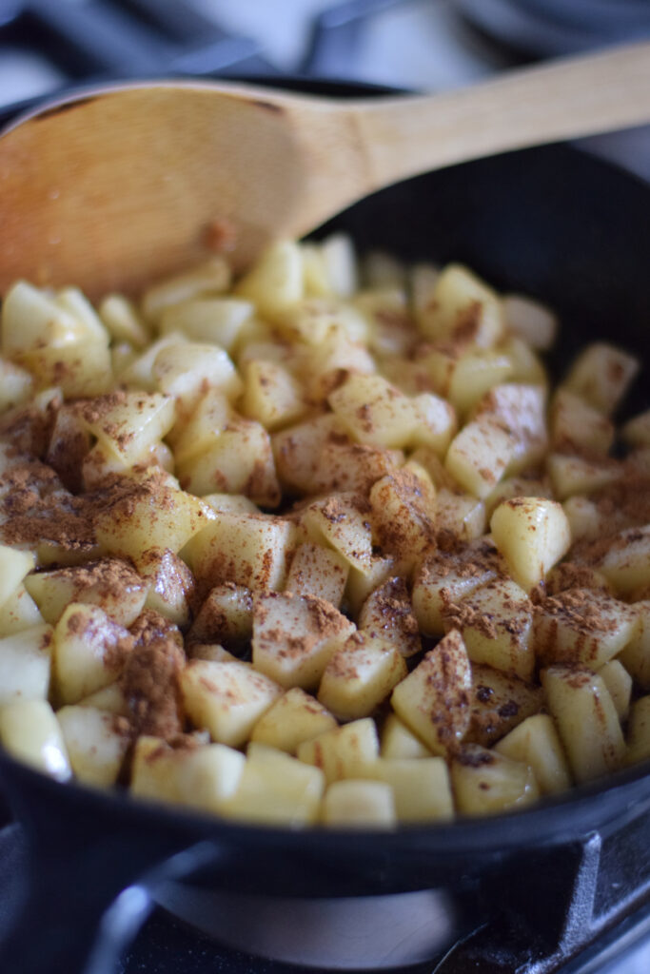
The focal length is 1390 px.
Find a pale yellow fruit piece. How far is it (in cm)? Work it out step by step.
Pixel: (438, 695)
Edges: (429, 747), (448, 633)
Size in pixels = √((448 − 429)² + (747 − 633)²) = 116 px
Real size ≈ 2.0 cm
Distance from the camera = focal length × real size / size in pixels = 1390 × 2.0 / 116 = 24.0 cm
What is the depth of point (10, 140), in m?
0.297
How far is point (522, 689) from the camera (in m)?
0.252
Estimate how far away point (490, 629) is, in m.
0.253
